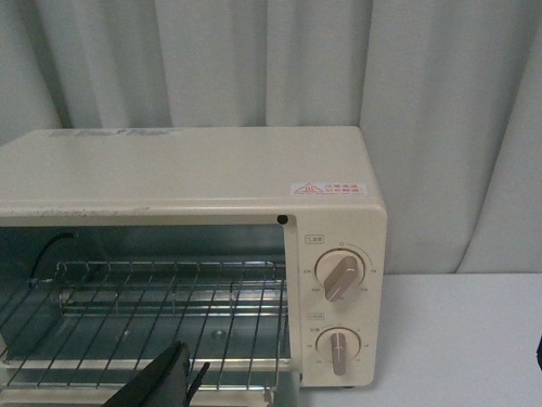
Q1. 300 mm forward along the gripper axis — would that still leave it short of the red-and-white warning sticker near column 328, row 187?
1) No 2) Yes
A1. 1

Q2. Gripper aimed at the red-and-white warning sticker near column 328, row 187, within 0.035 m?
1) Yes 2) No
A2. 2

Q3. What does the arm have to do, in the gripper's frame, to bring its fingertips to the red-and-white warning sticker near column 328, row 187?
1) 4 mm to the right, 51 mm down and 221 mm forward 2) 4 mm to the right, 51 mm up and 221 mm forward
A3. 1

